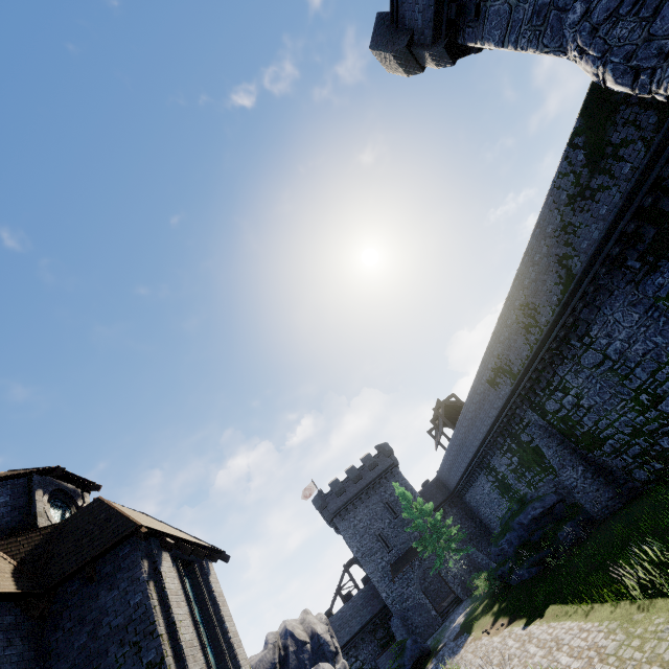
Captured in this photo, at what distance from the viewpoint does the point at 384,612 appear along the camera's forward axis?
36.2 meters

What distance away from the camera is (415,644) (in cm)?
2414

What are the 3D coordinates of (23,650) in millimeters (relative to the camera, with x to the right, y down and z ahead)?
(-8374, 8515, 9008)

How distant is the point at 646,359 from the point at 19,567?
24.4 meters

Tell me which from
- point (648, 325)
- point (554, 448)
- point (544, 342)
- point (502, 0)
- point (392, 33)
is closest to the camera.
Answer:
point (502, 0)

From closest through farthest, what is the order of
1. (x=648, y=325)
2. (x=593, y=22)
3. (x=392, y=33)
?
(x=593, y=22) → (x=392, y=33) → (x=648, y=325)

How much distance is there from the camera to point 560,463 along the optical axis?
20.5 meters

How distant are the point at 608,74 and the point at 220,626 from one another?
68.5ft

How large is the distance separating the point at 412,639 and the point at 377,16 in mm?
36282

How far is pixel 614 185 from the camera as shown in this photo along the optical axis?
11477mm

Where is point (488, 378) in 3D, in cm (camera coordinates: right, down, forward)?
(1064, 307, 2308)

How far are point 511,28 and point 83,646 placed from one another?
21019 millimetres

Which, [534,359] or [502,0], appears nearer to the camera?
[502,0]

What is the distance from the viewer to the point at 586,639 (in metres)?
9.89

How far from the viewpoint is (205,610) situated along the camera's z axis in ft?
41.0

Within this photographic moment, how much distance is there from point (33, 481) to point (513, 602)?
24.5 meters

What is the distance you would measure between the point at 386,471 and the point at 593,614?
104 ft

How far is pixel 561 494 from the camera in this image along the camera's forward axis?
22875 millimetres

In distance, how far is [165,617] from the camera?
393 inches

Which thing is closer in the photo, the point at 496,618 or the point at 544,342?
the point at 544,342

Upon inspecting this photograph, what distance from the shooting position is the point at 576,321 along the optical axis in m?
15.7

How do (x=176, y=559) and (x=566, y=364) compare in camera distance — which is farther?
(x=566, y=364)

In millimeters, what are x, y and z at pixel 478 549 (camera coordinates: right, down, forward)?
(16516, 24684, 38438)
